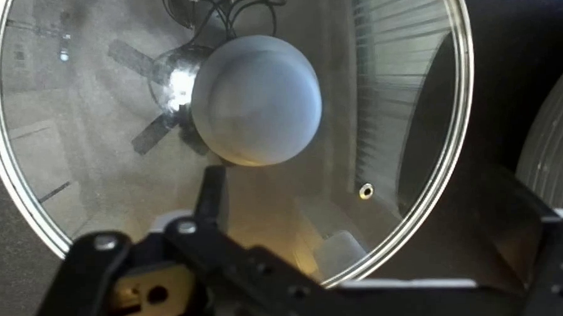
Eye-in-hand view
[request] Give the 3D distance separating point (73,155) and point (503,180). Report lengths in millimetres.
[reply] Approximately 206 millimetres.
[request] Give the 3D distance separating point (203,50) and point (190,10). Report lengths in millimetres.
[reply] Approximately 22 millimetres.
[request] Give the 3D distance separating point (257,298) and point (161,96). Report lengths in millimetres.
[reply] Approximately 184 millimetres.
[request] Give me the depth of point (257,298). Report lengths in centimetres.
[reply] Its depth is about 8.5 centimetres.
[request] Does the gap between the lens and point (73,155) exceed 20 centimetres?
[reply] yes
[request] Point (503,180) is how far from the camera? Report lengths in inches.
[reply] Looks like 5.8 inches.
